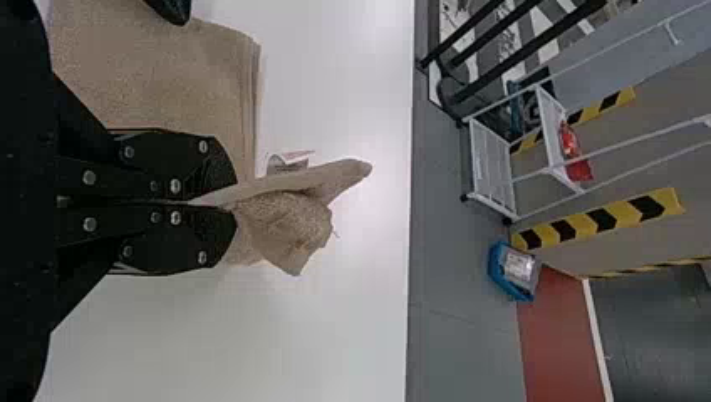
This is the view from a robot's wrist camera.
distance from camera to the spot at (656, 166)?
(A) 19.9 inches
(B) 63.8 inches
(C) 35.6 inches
B
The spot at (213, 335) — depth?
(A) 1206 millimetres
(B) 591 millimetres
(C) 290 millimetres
C
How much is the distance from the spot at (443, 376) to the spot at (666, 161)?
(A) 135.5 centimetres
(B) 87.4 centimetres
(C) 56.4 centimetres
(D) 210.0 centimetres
A
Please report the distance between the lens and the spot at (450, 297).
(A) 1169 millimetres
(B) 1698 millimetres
B
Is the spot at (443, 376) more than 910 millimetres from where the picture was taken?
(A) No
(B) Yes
B
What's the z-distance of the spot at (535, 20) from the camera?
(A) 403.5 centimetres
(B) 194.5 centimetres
A
